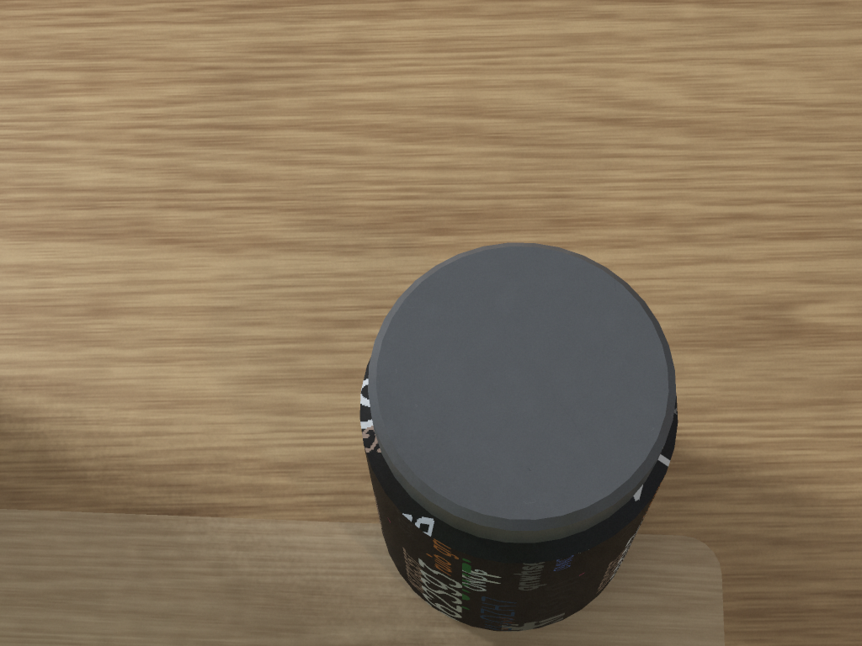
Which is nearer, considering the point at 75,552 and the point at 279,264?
the point at 75,552

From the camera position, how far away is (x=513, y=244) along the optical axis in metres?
0.32

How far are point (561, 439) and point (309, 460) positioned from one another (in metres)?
0.14

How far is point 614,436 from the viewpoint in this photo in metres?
0.30

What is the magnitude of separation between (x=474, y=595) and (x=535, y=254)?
0.09m

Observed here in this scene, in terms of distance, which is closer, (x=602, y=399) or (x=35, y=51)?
(x=602, y=399)

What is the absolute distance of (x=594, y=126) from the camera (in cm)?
46.2

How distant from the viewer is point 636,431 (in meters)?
0.30

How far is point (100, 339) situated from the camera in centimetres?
43.4

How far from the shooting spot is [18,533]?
1.344ft

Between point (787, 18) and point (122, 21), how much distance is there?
0.24m

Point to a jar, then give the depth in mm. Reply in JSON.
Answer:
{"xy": [516, 431], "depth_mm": 301}

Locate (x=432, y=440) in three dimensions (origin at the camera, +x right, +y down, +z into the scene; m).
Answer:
(0.000, 0.026, 0.300)

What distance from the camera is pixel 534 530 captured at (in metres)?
0.29

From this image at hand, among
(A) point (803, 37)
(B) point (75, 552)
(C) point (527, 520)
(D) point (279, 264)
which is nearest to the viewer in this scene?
(C) point (527, 520)

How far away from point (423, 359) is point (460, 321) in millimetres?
13

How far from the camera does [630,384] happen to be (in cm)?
30.5

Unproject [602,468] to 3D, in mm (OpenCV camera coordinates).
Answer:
(38, 32, 297)
